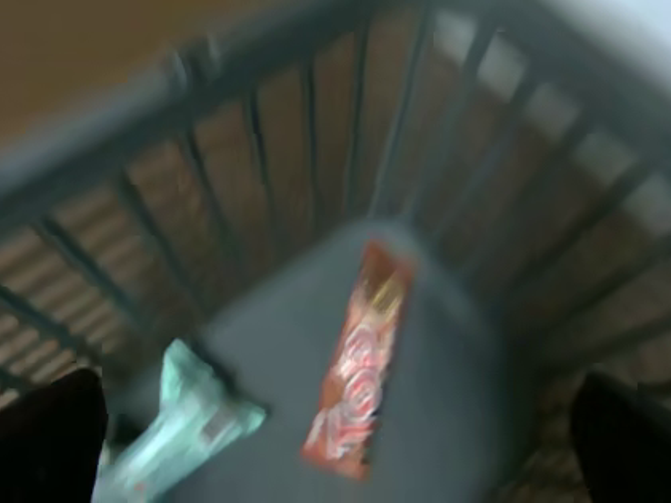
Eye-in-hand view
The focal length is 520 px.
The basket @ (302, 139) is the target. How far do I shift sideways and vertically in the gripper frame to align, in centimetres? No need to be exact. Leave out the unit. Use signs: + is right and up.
(-2, -2)

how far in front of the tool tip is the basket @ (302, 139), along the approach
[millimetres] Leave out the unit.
229

